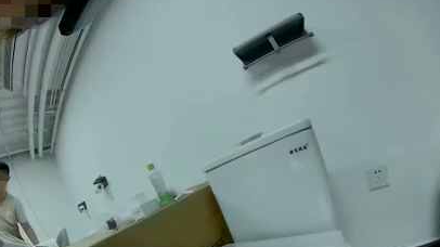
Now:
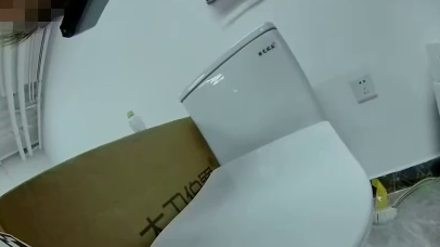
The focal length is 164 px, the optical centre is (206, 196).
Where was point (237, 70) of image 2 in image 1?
[266, 162]
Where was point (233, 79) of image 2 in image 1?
[261, 169]
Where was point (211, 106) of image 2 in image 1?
[234, 187]
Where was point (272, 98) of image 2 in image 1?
[294, 196]
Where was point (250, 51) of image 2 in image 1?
[283, 146]
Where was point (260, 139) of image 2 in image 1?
[275, 228]
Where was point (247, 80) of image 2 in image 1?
[274, 174]
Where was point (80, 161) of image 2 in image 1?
[106, 245]
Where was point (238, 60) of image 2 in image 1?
[270, 152]
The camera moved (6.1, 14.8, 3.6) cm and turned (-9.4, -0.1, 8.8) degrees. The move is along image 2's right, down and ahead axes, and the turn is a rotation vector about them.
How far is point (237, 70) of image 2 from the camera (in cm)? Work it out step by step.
In image 1: (266, 162)
Lens distortion: too large to triangulate
Depth ≈ 36.7 cm
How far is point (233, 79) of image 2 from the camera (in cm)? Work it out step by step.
In image 1: (261, 169)
Lens distortion: too large to triangulate
Depth ≈ 38.4 cm
